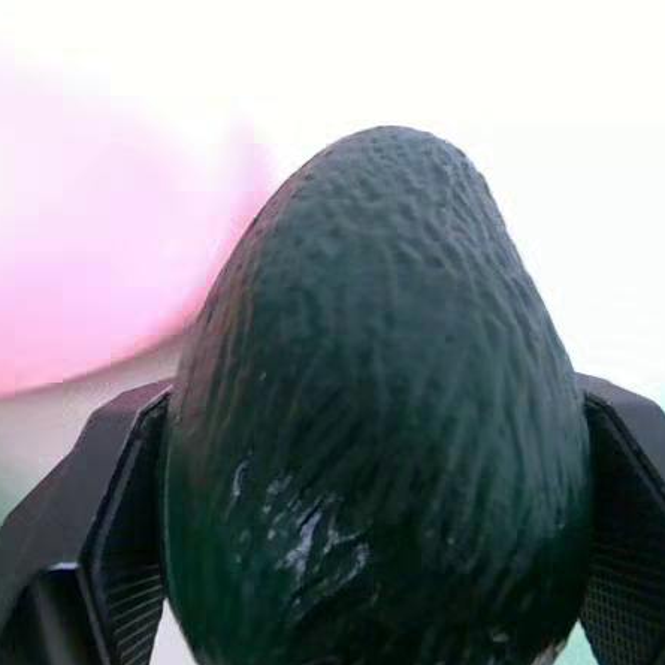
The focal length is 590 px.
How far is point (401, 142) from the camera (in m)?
0.08
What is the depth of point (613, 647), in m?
0.07
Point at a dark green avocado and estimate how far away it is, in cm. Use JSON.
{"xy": [377, 481], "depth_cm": 5.5}
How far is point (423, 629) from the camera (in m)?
0.06
